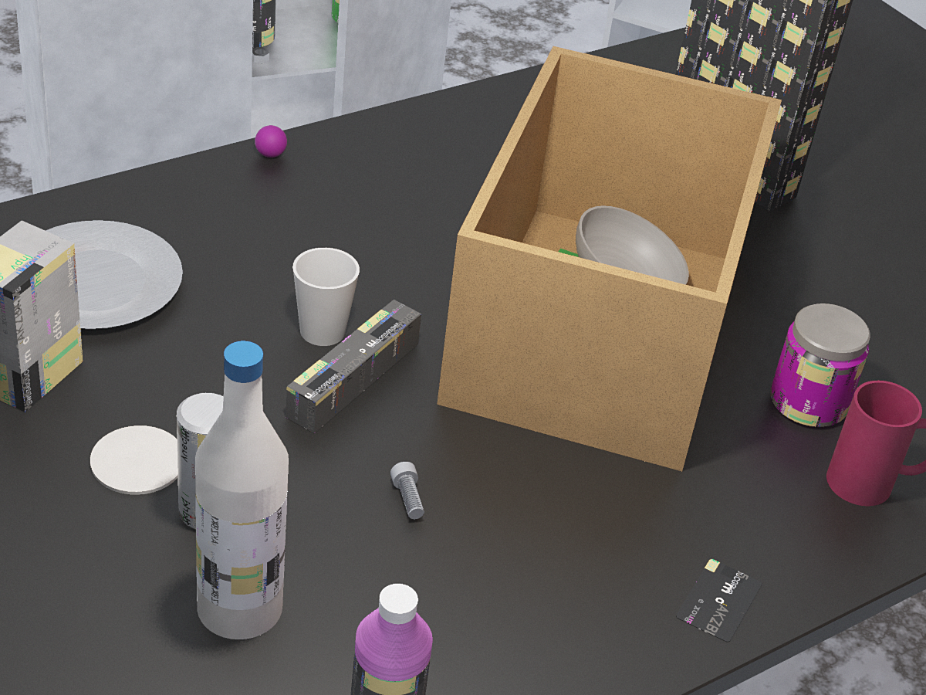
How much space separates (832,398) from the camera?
5.496ft

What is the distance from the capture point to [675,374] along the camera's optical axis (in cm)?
156.3

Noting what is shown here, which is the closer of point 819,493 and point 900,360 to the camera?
point 819,493

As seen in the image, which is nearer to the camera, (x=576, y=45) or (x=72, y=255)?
(x=72, y=255)

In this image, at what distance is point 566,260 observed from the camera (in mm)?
1520

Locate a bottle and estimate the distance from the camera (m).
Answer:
[241, 507], 1.314 m

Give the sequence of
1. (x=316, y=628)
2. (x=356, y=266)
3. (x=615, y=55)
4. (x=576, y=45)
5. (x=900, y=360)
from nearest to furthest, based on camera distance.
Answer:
(x=316, y=628) < (x=356, y=266) < (x=900, y=360) < (x=615, y=55) < (x=576, y=45)

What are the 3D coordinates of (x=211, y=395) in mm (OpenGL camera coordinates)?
(-226, -43, -1459)

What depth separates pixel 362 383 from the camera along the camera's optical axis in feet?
5.475

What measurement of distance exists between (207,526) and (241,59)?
4.297 ft

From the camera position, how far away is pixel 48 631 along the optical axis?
1.409 metres

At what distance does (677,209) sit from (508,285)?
0.406m

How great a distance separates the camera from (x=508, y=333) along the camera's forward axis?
159.1 centimetres

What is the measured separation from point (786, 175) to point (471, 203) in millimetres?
387

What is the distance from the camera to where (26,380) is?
1587mm

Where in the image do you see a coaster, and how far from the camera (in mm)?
(136,459), 1569 mm

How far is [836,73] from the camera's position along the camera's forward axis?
227.0 centimetres

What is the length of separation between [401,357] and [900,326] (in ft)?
1.904

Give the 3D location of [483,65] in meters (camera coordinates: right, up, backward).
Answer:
(0.048, 0.660, -3.795)
